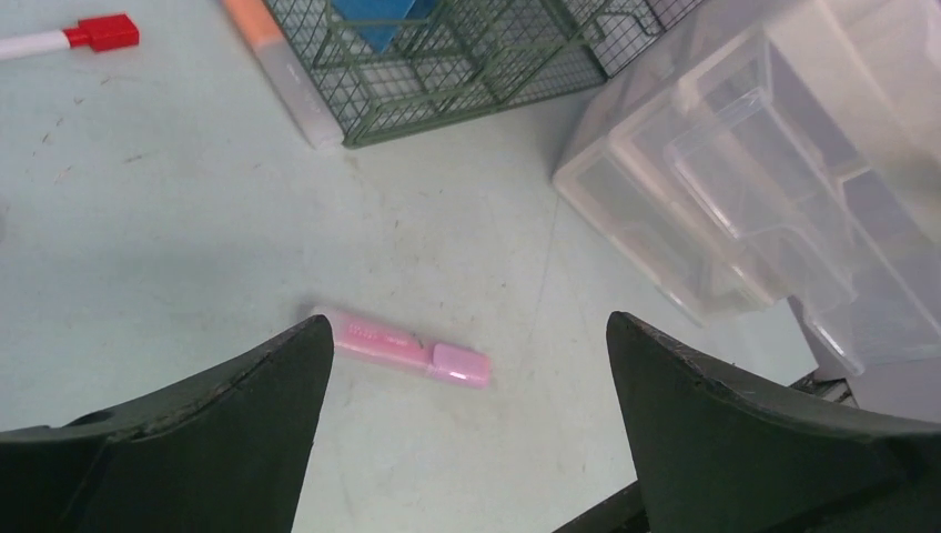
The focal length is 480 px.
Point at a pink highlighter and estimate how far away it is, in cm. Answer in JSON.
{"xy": [371, 341], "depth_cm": 26.9}
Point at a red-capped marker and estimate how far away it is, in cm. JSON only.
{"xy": [109, 32], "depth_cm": 25.2}
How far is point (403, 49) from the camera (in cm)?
38.9
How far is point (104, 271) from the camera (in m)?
0.220
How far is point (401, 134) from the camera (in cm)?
35.7
